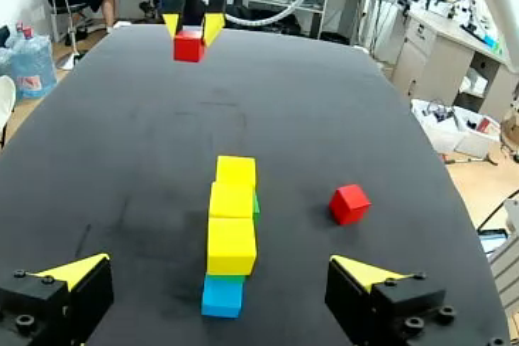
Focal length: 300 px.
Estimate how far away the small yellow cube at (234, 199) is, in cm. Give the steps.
True size ≈ 3.0 cm
Endpoints: (210, 199), (251, 199)
Size in pixels = 251 − 210 = 41 px
Distance = focal length × true size ÷ size in pixels = 300 × 3.0 ÷ 41 = 22.0 cm
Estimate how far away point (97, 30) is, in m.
2.738
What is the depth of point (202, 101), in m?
0.468
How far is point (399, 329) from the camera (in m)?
0.053
